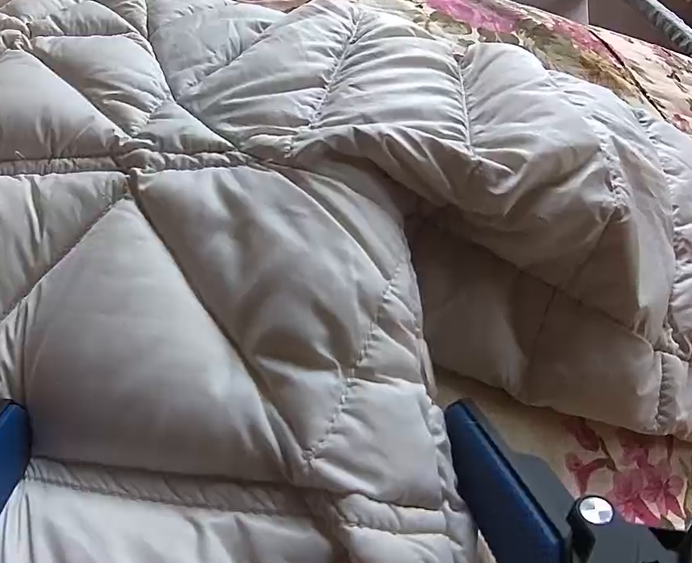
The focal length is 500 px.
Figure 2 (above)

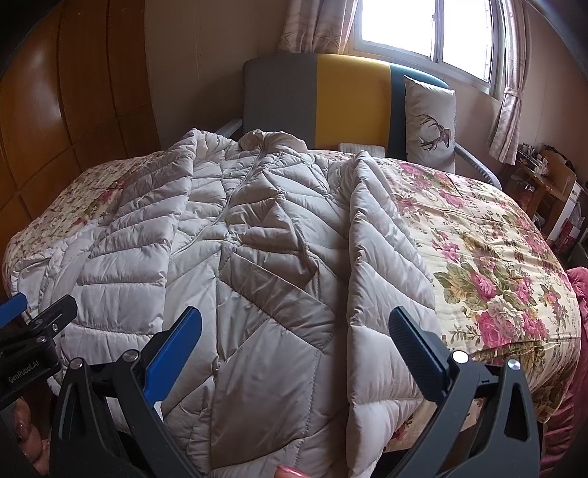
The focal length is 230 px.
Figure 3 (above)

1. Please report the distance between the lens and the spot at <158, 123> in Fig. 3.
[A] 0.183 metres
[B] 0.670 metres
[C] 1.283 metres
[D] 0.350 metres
[C]
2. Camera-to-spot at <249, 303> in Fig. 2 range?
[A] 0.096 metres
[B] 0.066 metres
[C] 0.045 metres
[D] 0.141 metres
[A]
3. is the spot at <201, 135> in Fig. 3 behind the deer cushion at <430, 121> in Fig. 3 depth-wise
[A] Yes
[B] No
[B]
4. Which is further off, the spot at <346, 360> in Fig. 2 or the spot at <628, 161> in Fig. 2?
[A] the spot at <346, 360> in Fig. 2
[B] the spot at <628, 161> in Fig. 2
[B]
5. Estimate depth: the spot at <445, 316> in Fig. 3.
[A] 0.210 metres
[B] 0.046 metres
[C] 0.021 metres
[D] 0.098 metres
[A]
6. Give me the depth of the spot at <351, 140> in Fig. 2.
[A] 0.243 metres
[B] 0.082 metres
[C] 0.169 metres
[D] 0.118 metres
[D]
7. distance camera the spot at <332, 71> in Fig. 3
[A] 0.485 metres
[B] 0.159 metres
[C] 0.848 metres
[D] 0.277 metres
[C]
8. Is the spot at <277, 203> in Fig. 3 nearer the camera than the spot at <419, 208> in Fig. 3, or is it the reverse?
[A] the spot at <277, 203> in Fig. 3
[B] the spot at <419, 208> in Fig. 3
[A]
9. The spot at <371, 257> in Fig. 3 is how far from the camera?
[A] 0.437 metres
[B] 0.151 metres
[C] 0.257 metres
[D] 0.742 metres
[B]
